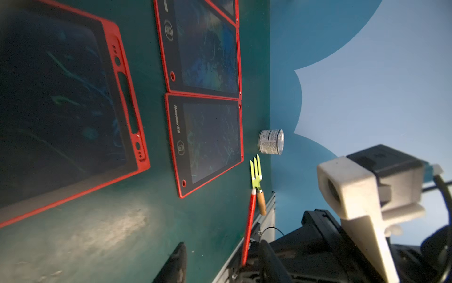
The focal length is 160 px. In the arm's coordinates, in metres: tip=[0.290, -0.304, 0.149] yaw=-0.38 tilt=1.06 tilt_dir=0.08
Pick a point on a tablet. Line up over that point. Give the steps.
Tablet: at (73, 143)
Spot straight below the gripper: (115, 198)
Gap right in the image ≈ -0.032 m
Gap up in the image ≈ 0.056 m
Image right, in the arm's axes = (cos(yaw), sin(yaw)) = (cos(-0.38), sin(-0.38)) = (0.929, -0.371)
Image up, in the arm's axes = (-sin(yaw), cos(yaw)) = (0.371, 0.929)
Move = gap right × image right + gap up × image up = -0.032 × (0.929, -0.371) + 0.056 × (0.371, 0.929) = (-0.009, 0.064) m
New position = tip + move = (0.290, -0.304) + (-0.009, 0.064) = (0.281, -0.240) m
Length of the move = √((-0.009)² + 0.064²) = 0.065 m
Lined up already (within 0.02 m)? 0.065 ≥ 0.02, so no
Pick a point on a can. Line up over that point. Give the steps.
Can: at (270, 137)
Spot straight below the gripper: (115, 198)
Gap right in the image ≈ 0.398 m
Gap up in the image ≈ 0.064 m
Image right, in the arm's axes = (cos(yaw), sin(yaw)) = (cos(-0.38), sin(-0.38)) = (0.929, -0.371)
Image up, in the arm's axes = (-sin(yaw), cos(yaw)) = (0.371, 0.929)
Move = gap right × image right + gap up × image up = 0.398 × (0.929, -0.371) + 0.064 × (0.371, 0.929) = (0.393, -0.088) m
New position = tip + move = (0.290, -0.304) + (0.393, -0.088) = (0.683, -0.392) m
Length of the move = √(0.393² + (-0.088)²) = 0.403 m
Lined up already (within 0.02 m)? 0.403 ≥ 0.02, so no
